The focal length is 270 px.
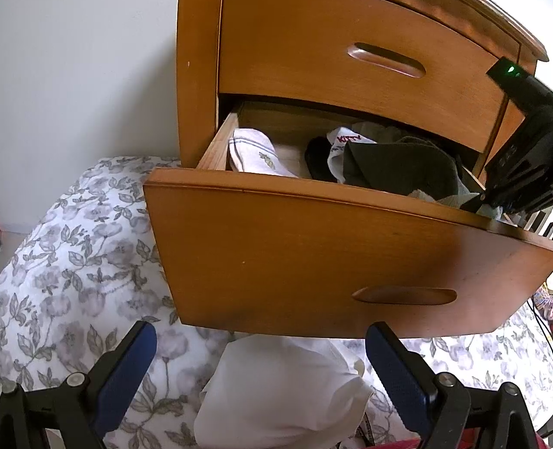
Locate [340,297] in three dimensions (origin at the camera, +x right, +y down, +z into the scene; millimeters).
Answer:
(47, 52, 182)

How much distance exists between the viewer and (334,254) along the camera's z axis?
15.4cm

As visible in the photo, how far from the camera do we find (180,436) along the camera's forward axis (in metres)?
0.218

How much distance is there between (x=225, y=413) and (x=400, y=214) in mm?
257

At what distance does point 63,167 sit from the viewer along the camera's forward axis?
73.8 cm

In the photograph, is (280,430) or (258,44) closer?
(280,430)

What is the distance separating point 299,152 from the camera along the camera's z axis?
39.1 cm

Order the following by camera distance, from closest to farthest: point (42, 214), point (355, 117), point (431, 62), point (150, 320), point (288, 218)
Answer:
point (288, 218) < point (431, 62) < point (150, 320) < point (355, 117) < point (42, 214)

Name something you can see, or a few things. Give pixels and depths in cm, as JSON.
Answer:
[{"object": "white bundled cloth", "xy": [282, 394], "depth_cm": 23.7}, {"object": "grey-flowered white quilt", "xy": [57, 281], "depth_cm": 34.3}]

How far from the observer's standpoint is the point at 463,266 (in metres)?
0.160

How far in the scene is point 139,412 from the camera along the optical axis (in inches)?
8.99

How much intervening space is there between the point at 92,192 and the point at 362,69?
636mm

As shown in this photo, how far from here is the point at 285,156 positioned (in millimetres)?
377

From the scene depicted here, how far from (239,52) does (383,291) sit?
0.271 m

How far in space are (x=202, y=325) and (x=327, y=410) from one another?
15.3cm

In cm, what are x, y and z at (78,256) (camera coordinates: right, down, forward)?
(-36.9, 5.2, 39.3)

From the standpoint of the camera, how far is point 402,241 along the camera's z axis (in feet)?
0.480

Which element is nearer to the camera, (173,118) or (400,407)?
(400,407)
